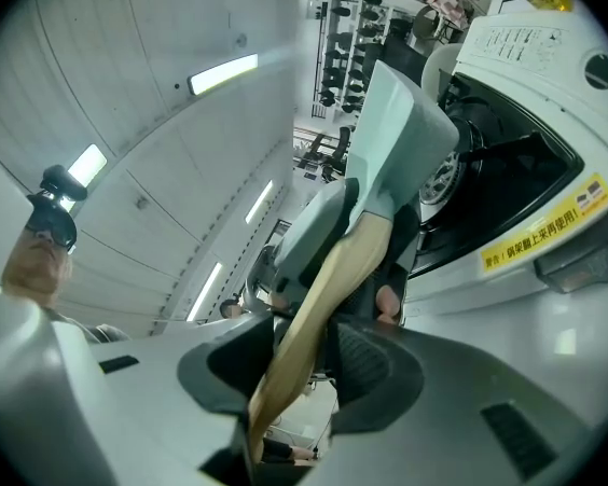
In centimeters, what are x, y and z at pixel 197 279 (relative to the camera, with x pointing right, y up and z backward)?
(-199.5, -70.9, -272.2)

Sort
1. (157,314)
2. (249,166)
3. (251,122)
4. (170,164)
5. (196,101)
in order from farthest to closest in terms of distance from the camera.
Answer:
(249,166) → (251,122) → (157,314) → (170,164) → (196,101)

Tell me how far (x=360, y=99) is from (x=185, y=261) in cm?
383.0

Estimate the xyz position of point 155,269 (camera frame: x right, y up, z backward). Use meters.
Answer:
(-2.007, -0.390, -1.744)

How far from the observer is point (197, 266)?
244.1cm

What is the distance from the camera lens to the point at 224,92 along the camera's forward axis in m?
1.47

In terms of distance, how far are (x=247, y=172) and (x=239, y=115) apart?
3.868ft

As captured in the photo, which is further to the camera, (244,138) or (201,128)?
(244,138)

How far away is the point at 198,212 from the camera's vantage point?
2.24 m

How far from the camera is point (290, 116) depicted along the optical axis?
11.941ft

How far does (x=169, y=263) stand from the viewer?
6.478ft

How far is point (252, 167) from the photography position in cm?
318.9

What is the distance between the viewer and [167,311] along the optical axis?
2.08 m

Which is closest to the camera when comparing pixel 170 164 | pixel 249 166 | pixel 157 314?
pixel 170 164

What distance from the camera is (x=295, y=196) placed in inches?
176.95

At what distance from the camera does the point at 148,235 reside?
1.49 m

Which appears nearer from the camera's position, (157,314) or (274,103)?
(157,314)

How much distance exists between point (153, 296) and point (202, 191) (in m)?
1.73

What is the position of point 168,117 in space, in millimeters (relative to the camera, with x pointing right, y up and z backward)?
(-1359, 1242, -1076)

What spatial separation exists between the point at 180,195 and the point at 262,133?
7.051 feet

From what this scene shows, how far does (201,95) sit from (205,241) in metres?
2.22

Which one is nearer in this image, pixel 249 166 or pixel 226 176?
pixel 226 176

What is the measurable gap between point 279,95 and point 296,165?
81.97 inches
